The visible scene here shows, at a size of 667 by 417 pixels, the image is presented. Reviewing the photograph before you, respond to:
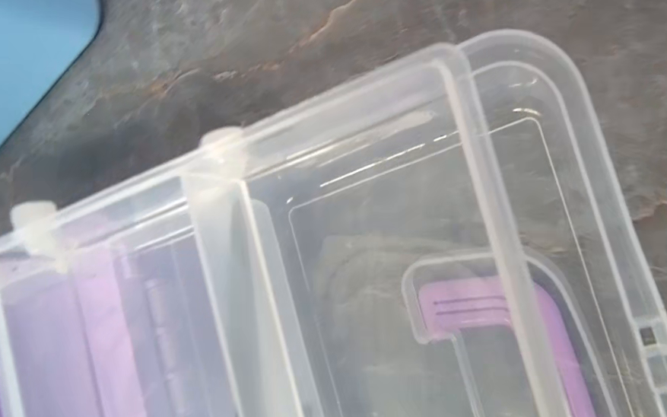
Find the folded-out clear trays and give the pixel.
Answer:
(283, 310)

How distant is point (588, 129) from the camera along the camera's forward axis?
0.186 m

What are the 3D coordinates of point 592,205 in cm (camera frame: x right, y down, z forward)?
(10.1, -0.1, 18.7)

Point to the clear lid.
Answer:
[584,187]

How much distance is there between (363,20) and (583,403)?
174mm

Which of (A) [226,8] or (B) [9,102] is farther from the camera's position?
(B) [9,102]

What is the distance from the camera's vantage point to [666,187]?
175 mm

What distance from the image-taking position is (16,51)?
26.8 cm

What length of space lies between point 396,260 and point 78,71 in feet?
0.679

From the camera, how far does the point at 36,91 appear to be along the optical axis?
11.94 inches

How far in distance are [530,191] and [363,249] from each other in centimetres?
7.6

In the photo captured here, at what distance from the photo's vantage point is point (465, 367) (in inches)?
8.31

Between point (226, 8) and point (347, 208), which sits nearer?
point (347, 208)

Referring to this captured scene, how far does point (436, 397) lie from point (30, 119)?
271 millimetres

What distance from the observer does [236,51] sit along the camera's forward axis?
256 mm

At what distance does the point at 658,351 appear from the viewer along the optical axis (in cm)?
17.8

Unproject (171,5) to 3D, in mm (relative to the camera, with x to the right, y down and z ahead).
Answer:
(-81, -98, 272)

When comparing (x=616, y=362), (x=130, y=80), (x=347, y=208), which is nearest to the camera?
(x=616, y=362)

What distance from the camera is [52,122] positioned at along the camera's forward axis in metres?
0.312
